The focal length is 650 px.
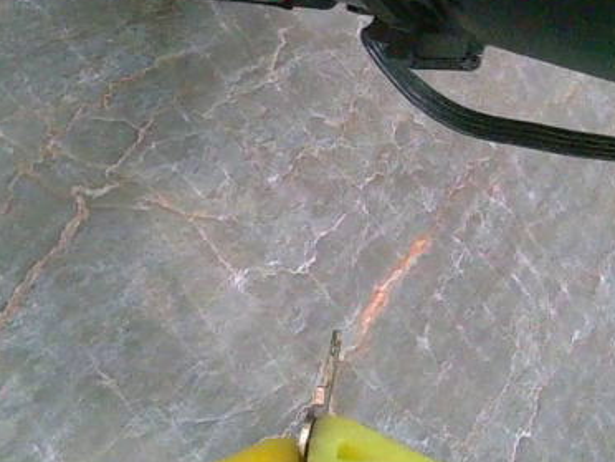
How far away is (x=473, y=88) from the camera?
12.17 inches

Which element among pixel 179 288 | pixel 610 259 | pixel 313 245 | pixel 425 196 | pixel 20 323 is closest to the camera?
pixel 20 323

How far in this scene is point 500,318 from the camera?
27.0cm

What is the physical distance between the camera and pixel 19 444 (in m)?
0.15

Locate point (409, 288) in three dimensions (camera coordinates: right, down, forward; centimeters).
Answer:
(3.8, 2.2, 24.4)

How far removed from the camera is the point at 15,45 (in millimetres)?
181

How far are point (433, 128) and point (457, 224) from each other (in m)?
0.04

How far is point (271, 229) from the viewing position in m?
0.21

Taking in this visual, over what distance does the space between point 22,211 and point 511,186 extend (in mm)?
217

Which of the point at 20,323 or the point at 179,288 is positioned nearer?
the point at 20,323

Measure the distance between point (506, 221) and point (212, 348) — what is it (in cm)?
16.1

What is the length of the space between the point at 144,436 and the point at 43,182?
73 millimetres

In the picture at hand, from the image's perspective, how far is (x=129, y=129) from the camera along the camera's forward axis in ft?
0.64

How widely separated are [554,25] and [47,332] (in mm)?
136

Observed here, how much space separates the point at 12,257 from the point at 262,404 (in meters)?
0.08

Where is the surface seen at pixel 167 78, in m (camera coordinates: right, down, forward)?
(-0.045, -0.049, 0.208)

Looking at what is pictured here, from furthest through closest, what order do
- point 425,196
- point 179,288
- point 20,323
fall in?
1. point 425,196
2. point 179,288
3. point 20,323

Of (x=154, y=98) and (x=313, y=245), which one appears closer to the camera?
(x=154, y=98)

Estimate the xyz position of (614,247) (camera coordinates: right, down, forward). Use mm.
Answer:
(161, 9, 343)

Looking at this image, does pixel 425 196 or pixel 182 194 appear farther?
pixel 425 196

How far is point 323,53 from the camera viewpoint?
0.25 meters

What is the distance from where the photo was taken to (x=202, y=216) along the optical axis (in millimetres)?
201

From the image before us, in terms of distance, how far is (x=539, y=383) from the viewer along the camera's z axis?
10.74 inches
